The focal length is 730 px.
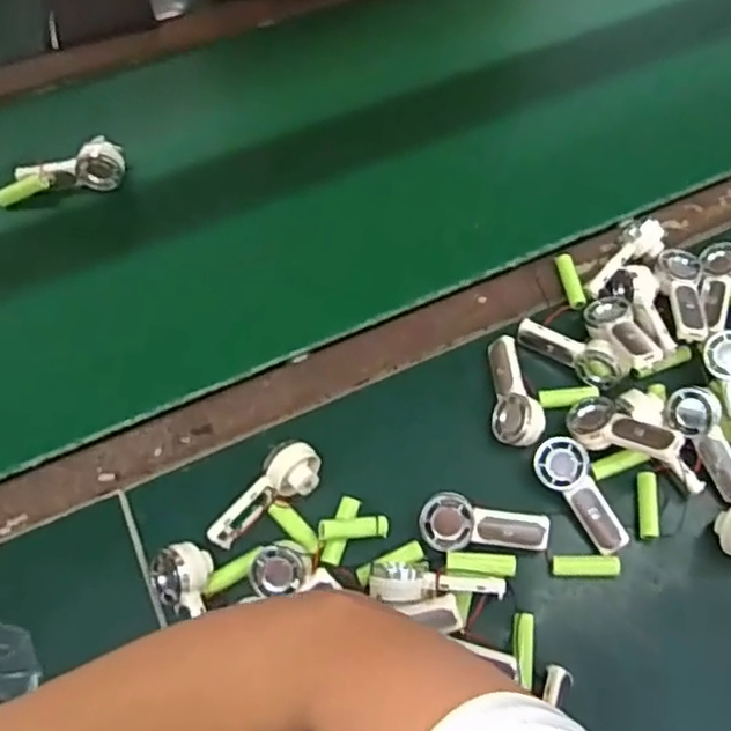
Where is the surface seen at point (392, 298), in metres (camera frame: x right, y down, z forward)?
(0.028, -0.063, 0.695)

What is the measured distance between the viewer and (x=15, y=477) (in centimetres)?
61.1

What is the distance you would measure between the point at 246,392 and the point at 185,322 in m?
0.137

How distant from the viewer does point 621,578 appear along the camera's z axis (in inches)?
20.76

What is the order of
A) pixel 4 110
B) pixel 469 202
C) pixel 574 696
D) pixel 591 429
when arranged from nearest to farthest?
pixel 574 696 → pixel 591 429 → pixel 469 202 → pixel 4 110

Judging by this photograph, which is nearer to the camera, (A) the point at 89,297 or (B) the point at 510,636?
(B) the point at 510,636

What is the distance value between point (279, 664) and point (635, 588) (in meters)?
0.283

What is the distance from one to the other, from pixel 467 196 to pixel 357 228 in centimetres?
10.8

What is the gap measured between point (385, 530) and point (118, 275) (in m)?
0.357

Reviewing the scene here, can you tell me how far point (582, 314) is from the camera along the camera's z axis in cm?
60.9

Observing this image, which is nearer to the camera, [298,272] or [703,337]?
[703,337]

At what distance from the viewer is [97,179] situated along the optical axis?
0.722 meters

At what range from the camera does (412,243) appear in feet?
2.264

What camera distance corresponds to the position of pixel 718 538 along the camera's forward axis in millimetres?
513

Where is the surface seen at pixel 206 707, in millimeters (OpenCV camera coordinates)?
(-76, 169, 384)

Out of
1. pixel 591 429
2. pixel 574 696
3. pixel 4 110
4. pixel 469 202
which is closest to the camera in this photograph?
pixel 574 696

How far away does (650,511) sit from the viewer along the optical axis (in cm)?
53.6

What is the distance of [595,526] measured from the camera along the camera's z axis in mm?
531

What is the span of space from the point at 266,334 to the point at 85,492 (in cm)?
21.1

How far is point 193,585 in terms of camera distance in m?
0.525

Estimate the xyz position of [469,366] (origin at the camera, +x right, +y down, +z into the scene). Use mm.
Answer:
(89, 0, 615)

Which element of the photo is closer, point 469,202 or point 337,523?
point 337,523

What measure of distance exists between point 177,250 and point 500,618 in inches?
17.33
